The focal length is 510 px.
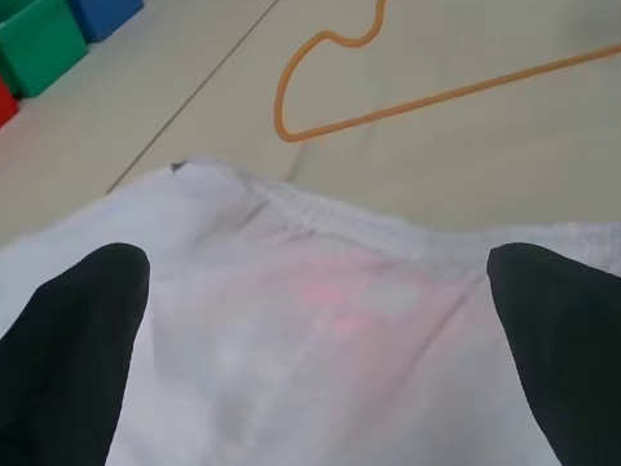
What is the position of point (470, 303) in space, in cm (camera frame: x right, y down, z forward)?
(6.5, 2.9, 21.3)

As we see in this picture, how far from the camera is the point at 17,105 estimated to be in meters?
0.507

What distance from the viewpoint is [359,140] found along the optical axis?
32.4 cm

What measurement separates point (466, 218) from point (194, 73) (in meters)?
0.308

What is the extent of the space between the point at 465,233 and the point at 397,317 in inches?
2.47

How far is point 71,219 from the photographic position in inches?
11.24

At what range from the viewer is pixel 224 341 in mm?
207

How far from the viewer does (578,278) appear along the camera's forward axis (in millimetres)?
83

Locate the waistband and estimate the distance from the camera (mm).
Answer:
(382, 234), 252 mm

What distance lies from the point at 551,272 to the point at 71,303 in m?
0.076

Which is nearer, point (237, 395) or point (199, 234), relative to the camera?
point (237, 395)

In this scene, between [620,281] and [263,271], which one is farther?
[263,271]

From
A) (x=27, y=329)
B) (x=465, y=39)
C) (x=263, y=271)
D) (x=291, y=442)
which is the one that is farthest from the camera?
(x=465, y=39)

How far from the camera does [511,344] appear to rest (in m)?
0.096

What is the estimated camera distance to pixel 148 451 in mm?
178

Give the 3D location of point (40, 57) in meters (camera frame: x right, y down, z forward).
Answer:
(-0.291, -0.190, 0.526)

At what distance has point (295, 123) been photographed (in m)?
0.355

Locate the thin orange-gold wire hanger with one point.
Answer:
(472,89)

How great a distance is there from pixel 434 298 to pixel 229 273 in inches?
3.57
